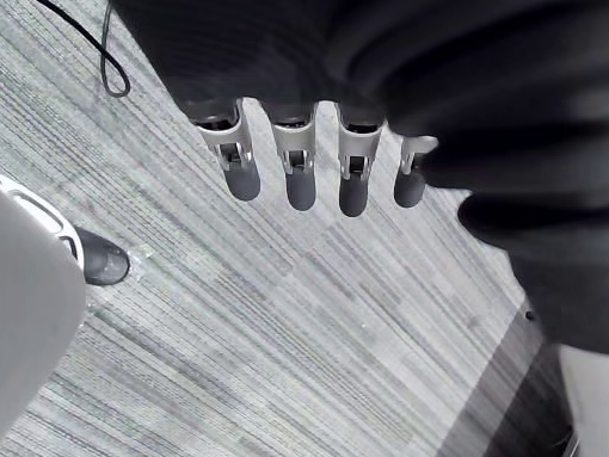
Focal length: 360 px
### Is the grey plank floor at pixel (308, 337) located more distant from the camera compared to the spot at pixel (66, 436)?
Yes.

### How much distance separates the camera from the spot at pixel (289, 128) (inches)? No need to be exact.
5 in.

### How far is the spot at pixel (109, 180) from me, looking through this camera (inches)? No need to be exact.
22 in.

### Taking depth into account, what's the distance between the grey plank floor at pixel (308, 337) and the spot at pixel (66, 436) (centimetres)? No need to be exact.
37 cm.

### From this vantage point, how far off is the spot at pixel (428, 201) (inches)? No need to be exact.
31 in.

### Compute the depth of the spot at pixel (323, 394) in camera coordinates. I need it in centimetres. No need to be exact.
68 cm.

